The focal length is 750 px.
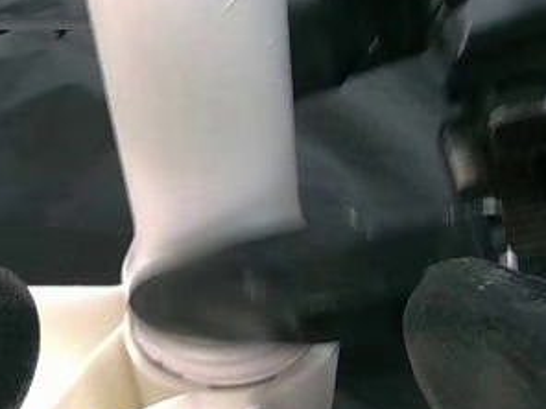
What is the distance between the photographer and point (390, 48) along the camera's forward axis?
187 mm

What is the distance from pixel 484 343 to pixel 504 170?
74 mm

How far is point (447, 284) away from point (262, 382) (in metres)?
0.082

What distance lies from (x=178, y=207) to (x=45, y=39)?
26.5 cm

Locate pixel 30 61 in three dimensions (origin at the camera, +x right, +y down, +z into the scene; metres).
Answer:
(-0.119, -0.070, 0.360)

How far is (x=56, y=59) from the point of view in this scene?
359mm

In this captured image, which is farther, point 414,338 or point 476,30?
point 476,30

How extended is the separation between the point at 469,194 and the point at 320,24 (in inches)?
2.17

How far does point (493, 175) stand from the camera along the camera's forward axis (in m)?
0.152

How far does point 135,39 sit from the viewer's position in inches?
5.41

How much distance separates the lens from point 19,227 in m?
0.259

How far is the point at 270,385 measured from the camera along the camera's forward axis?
0.168 meters

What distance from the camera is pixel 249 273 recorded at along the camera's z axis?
0.155 meters

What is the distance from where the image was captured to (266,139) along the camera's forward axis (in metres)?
0.150

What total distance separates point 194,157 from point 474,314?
0.075 m

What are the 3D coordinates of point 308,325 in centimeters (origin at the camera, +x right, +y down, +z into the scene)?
(0.7, 2.5, 15.5)

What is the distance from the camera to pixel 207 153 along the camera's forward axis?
147 millimetres

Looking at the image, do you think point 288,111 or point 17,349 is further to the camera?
point 288,111

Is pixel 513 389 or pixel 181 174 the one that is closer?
pixel 513 389

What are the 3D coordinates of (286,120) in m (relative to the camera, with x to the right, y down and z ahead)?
(0.002, -0.016, 0.153)

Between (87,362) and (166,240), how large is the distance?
0.137 ft

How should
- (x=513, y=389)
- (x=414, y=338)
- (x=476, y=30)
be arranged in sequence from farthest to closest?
(x=476, y=30), (x=414, y=338), (x=513, y=389)

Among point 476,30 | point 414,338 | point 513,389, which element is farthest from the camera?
point 476,30
